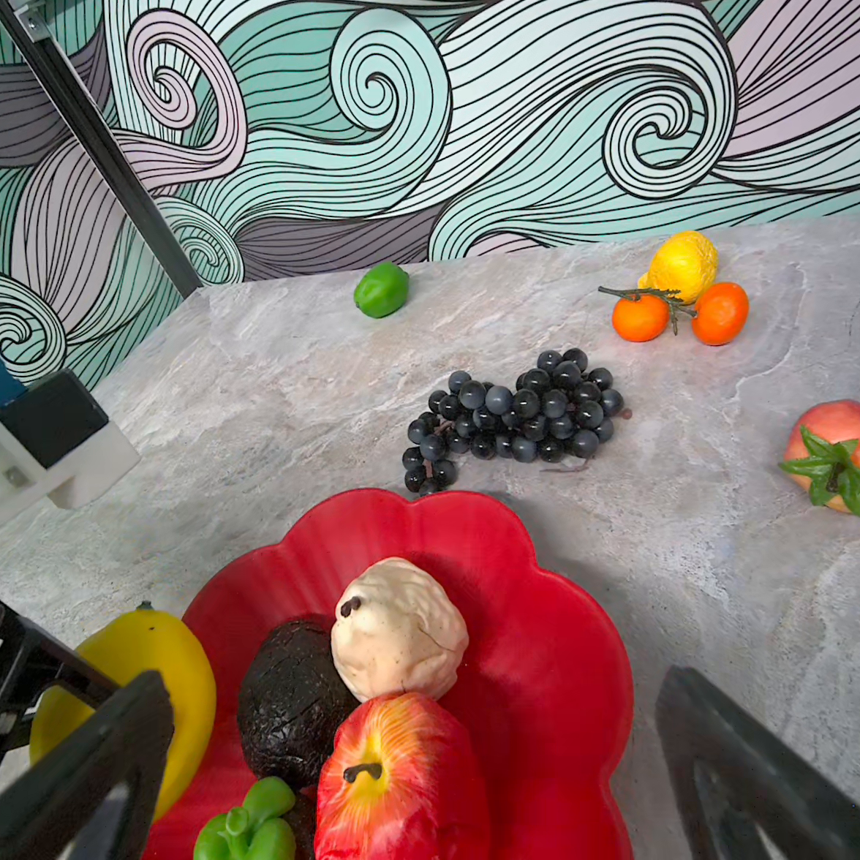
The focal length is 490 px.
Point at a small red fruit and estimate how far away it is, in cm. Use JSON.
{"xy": [404, 806], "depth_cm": 18.3}
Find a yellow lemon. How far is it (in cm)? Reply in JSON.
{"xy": [687, 258], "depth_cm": 40.1}
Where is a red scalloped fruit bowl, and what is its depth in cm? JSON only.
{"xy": [541, 693], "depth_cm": 24.1}
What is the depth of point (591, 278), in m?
0.506
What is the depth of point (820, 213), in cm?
47.7
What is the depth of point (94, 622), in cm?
38.5
